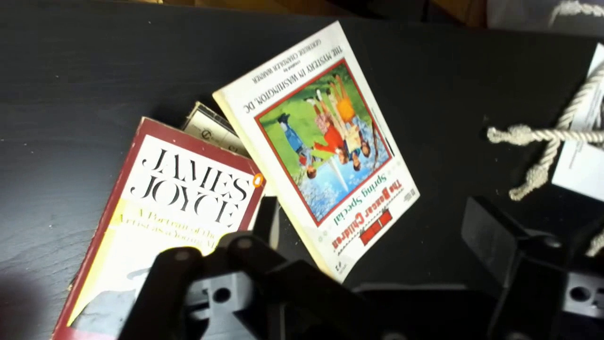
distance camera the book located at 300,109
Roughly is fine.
28 cm
